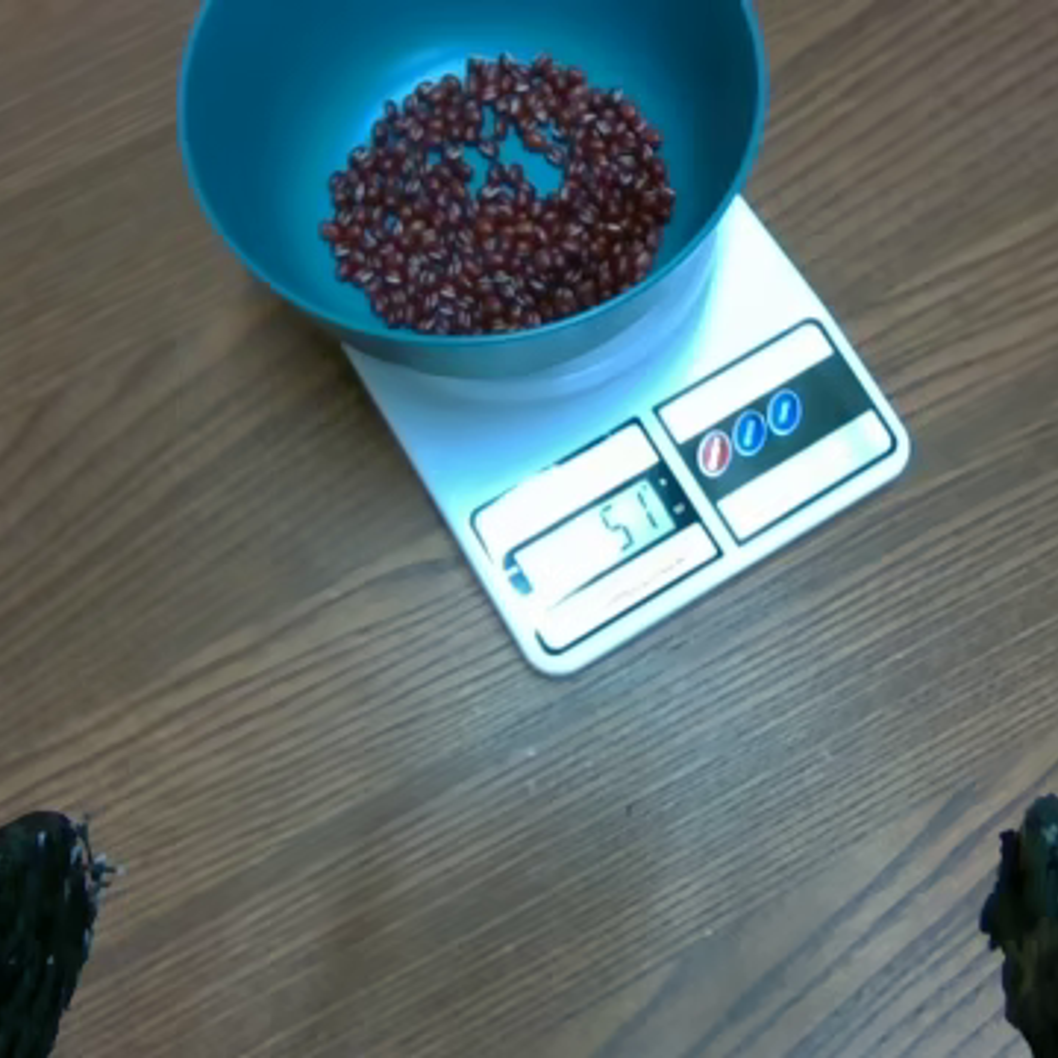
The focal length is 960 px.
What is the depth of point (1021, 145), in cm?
37.6
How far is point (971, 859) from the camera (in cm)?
30.8
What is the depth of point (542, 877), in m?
0.310
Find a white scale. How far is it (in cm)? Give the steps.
Position in the image: (627, 471)
Edges: (447, 519), (818, 303)
Size in pixels = √((818 - 447)² + (519 - 303)²) = 429 px
Real size ≈ 15.0 cm
Distance = focal length · real size / size in pixels = 960 · 15.0 / 429 = 33.6 cm
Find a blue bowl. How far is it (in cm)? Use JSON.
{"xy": [295, 72], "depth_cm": 31.1}
